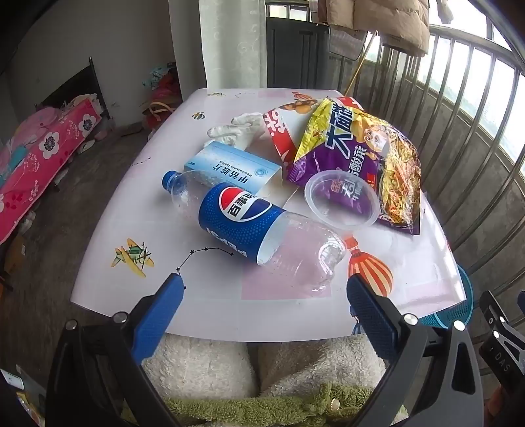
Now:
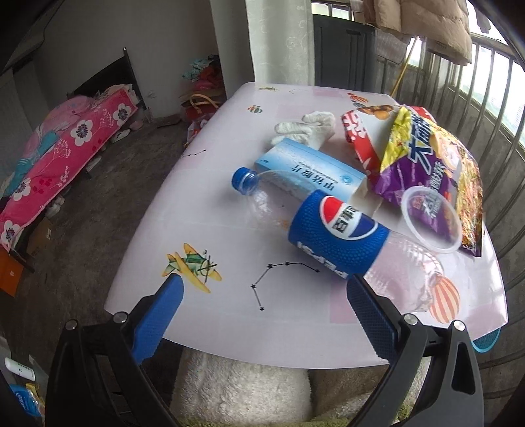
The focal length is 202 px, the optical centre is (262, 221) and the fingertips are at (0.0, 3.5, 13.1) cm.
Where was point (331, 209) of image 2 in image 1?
[229, 197]
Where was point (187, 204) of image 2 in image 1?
[131, 206]
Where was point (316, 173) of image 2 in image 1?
[233, 169]
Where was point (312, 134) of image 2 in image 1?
[241, 135]
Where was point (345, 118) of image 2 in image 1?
[265, 116]
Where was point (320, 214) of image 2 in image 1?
[219, 203]
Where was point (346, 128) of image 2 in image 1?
[267, 125]
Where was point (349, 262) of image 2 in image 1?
[243, 241]
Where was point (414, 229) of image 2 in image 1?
[316, 209]
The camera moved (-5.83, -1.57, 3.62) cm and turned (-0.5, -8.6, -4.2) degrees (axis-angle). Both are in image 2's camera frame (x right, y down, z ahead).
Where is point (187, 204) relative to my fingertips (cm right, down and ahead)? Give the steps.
In image 1: (131, 206)
Lens distortion: too large to triangulate
Depth: about 25.6 cm
Right of the camera: about -10.0 cm
Down from the camera: about -2.2 cm
Offset = (right, down, depth) - fingertips = (-10.0, -2.2, 25.6) - (0.0, 3.5, 13.1) = (-10.0, -5.7, 12.5) cm
Between the fingers? no
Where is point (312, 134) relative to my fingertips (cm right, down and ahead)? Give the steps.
In image 1: (241, 135)
Lens distortion: too large to triangulate
Depth: about 31.0 cm
Right of the camera: about 8.4 cm
Down from the camera: about -14.5 cm
Offset = (right, down, depth) - fingertips = (8.4, -14.5, 31.0) - (0.0, 3.5, 13.1) = (8.4, -18.0, 17.9) cm
Between the fingers? no
